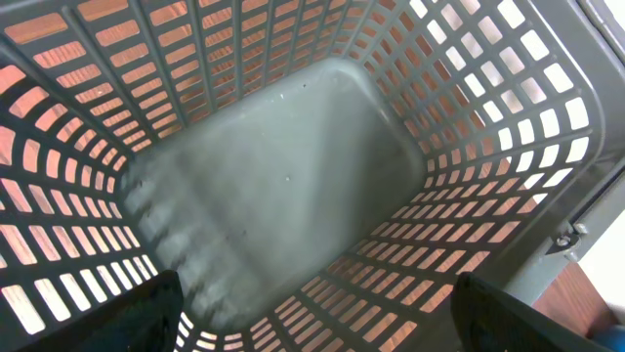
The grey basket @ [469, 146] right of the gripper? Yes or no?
yes
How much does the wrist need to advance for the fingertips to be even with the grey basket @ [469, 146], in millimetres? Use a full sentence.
Looking down the gripper's axis, the fingertips are behind the grey basket @ [469, 146] by 249 millimetres.
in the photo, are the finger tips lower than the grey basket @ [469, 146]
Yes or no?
Yes.
